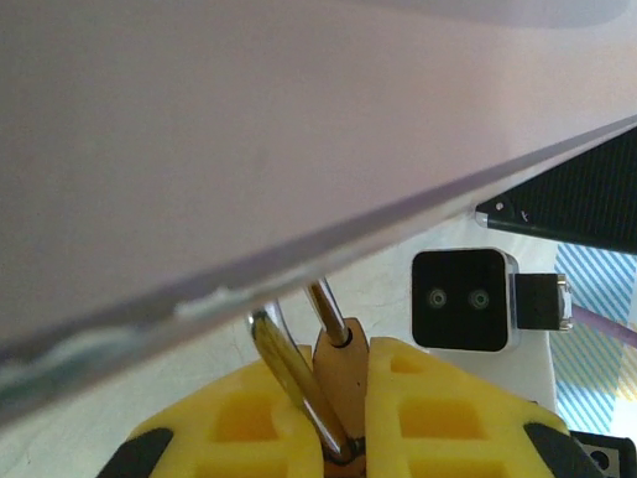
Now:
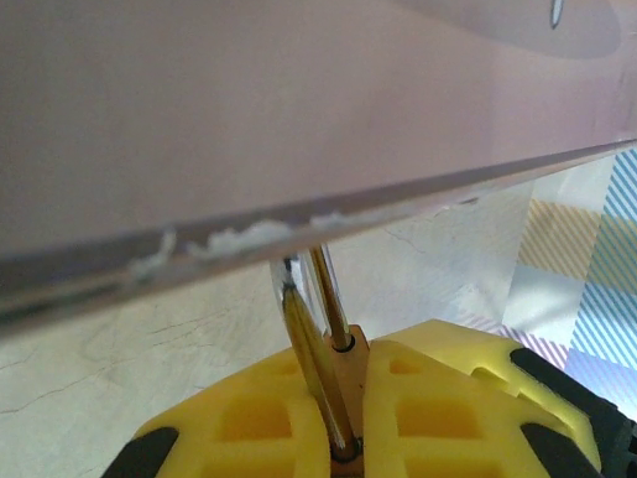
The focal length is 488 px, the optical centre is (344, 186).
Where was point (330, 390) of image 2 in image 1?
on the gripper
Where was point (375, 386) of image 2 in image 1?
on the gripper
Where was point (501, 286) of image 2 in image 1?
hidden
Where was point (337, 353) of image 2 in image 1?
on the gripper
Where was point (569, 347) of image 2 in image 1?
hidden
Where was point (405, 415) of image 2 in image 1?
on the gripper
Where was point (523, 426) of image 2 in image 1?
on the gripper
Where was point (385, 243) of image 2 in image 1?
hidden
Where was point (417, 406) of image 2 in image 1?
on the gripper
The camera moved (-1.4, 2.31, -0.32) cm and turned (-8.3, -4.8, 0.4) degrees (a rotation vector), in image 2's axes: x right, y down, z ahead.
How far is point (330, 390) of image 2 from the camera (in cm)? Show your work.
In image 1: it moves with the camera, so can't triangulate
Depth by eye ≈ 6.9 cm
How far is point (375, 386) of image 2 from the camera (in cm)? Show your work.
In image 1: it moves with the camera, so can't triangulate
Depth by eye ≈ 7.1 cm
